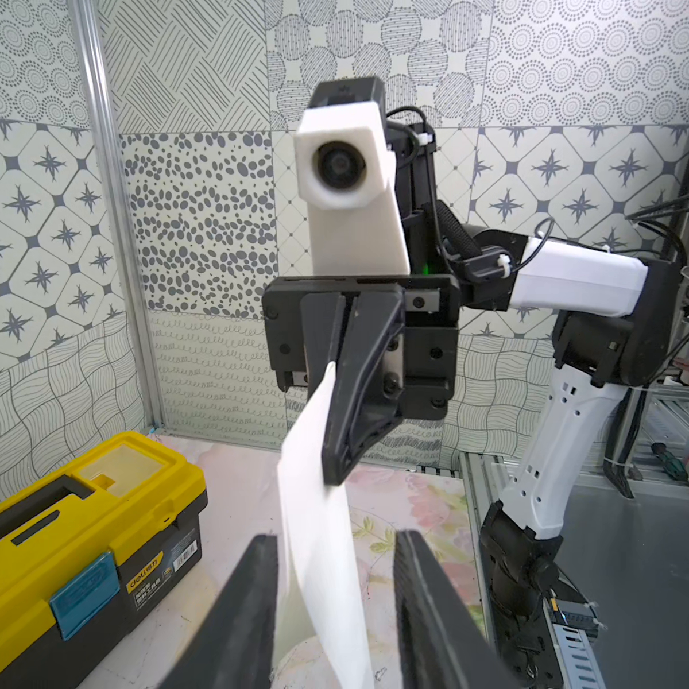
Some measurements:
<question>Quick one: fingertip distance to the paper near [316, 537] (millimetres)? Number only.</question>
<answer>23</answer>
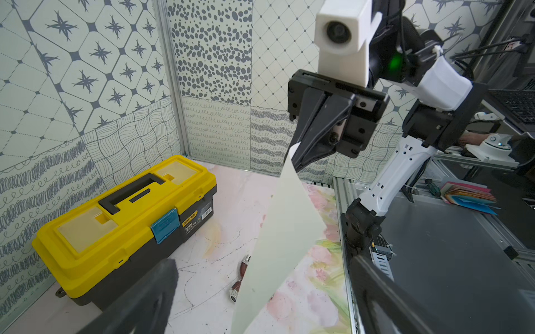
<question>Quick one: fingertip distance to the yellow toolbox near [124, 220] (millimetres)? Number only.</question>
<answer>423</answer>
